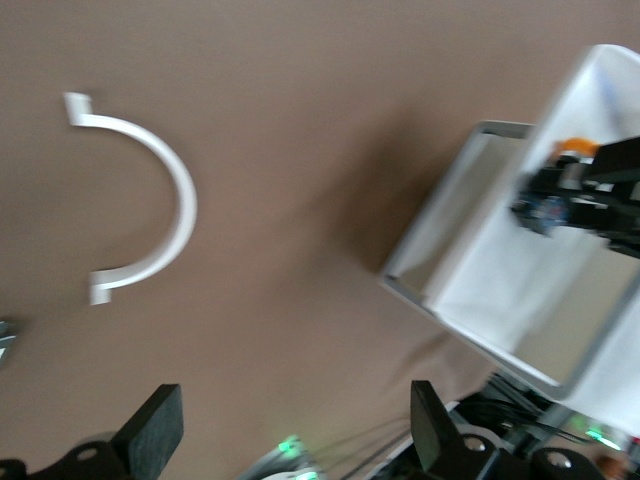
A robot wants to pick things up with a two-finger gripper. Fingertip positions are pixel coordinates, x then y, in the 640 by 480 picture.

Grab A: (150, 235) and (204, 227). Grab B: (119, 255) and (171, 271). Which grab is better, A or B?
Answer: A

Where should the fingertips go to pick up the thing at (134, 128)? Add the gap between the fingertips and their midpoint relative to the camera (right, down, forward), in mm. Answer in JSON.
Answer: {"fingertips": [[167, 203], [202, 202]], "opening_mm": 35, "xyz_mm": [-142, -43, 398]}

